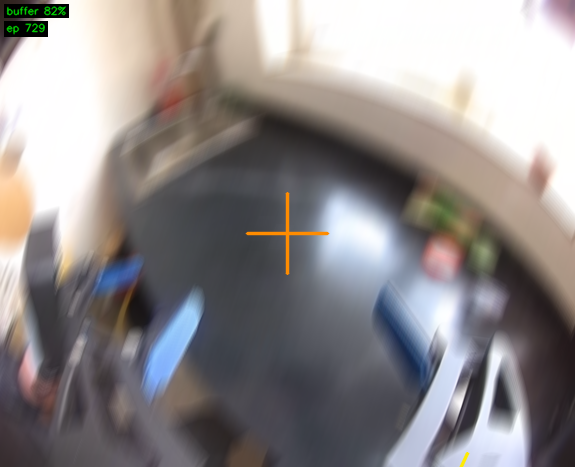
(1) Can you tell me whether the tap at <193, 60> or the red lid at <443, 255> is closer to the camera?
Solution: the red lid
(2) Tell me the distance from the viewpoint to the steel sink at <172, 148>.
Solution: 82.3 cm
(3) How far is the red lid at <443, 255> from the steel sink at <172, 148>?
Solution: 102.0 cm
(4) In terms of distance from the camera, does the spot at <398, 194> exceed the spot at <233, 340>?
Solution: yep
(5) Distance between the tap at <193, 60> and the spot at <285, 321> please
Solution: 100.7 cm
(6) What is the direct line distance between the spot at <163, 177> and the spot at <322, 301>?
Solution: 46.9 cm
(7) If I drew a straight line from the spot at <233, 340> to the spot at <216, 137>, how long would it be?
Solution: 54.4 cm
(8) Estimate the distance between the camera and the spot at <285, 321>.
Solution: 28.3 cm
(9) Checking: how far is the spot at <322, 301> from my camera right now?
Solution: 29.5 cm
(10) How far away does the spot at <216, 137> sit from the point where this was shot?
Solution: 57.6 cm
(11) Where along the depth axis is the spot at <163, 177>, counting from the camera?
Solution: 47.6 cm
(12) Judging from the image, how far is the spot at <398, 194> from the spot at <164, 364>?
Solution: 44.8 cm
